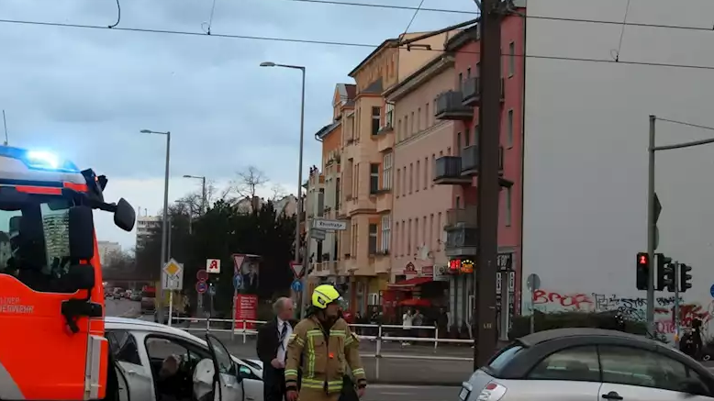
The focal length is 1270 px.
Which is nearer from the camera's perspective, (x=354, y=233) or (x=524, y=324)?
(x=524, y=324)

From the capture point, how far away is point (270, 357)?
13.6m

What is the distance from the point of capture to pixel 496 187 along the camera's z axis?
18.4 meters

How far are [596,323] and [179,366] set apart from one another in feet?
118

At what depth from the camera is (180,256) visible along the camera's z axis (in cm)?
8043

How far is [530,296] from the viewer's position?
51514 mm

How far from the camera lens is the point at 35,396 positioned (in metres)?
9.47

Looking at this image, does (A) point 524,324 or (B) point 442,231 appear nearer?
(A) point 524,324

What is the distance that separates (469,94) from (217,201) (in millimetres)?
25841

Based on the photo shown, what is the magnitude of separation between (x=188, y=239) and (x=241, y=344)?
37.2 m

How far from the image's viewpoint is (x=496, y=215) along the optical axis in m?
18.4

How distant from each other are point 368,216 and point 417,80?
40.8 feet

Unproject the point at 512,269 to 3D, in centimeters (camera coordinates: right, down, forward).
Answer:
(648, 287, 5289)

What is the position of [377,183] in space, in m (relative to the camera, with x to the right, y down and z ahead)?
(1.29, -1.03, 79.17)

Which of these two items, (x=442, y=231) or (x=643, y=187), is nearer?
(x=643, y=187)

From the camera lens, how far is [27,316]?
31.2ft

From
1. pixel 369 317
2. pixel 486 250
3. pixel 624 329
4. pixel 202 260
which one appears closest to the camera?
pixel 486 250

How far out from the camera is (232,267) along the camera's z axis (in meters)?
70.8

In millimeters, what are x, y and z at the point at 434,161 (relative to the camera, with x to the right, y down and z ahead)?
(3954, -2011, 64727)

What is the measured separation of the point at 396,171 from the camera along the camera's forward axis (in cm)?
7490

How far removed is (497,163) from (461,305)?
1661 inches

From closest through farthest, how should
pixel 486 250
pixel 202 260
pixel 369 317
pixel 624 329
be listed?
1. pixel 486 250
2. pixel 624 329
3. pixel 369 317
4. pixel 202 260

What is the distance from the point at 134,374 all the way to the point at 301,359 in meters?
2.20
